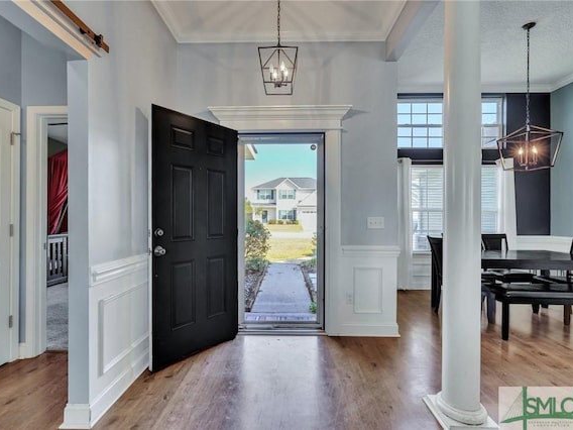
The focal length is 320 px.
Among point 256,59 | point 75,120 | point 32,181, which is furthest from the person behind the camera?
point 256,59

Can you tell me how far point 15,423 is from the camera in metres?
1.86

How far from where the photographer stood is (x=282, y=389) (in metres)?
2.27

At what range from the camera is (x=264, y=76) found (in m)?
3.40

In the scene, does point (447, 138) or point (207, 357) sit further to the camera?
point (207, 357)

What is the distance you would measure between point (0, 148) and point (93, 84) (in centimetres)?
132

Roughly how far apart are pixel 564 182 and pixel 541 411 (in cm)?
448

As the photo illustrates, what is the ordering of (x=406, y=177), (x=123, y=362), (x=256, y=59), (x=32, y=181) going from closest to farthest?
1. (x=123, y=362)
2. (x=32, y=181)
3. (x=256, y=59)
4. (x=406, y=177)

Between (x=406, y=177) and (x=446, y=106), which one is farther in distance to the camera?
(x=406, y=177)

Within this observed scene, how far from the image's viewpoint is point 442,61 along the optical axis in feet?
14.3

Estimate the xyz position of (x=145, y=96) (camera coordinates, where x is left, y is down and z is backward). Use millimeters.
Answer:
(1195, -1004, -2666)

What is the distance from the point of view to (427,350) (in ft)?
9.74

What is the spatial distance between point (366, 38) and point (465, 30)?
1648 millimetres

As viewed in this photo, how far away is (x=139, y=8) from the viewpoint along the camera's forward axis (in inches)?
99.1

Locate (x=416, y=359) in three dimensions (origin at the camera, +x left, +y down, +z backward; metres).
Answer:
(-1.12, 1.25, -2.78)

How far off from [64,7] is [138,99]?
95cm

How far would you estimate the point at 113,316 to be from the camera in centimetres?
215

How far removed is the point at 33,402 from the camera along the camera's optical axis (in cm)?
208

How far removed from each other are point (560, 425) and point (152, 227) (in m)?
2.95

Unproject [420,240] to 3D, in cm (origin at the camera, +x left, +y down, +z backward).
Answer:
(-228, 44, -550)

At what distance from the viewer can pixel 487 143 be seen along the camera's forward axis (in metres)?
5.42

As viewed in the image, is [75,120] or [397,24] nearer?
[75,120]

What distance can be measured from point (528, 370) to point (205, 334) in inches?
106
